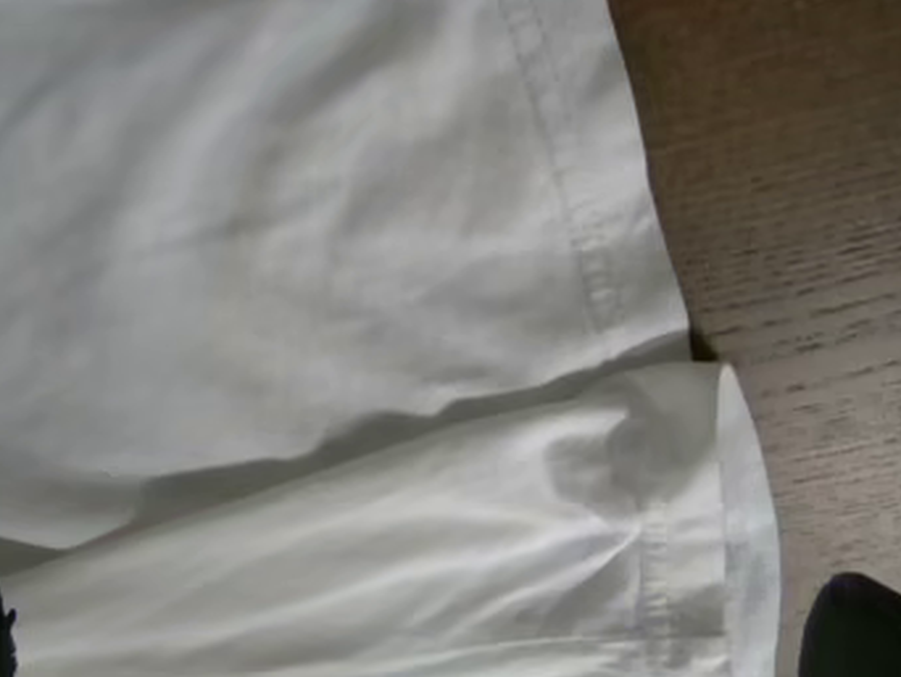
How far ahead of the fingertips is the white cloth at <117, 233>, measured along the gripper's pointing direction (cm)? 11.8 cm.
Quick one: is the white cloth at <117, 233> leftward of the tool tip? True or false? True.
